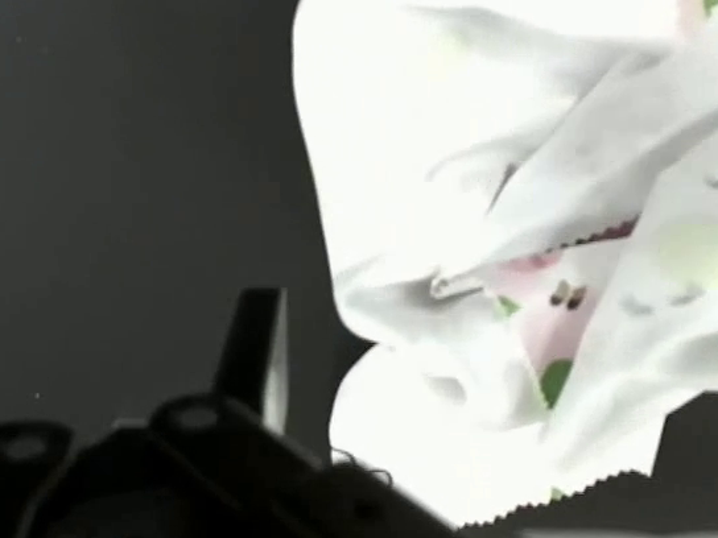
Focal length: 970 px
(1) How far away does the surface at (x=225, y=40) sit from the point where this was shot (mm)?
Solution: 208 mm.
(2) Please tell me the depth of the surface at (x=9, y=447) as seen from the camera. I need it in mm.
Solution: 107 mm.
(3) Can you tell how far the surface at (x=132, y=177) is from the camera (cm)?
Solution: 22.9 cm.
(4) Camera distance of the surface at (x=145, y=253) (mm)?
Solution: 242 mm.
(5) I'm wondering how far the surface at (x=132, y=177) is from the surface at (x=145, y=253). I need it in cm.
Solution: 2.2 cm.
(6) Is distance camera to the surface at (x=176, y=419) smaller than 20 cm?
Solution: Yes.
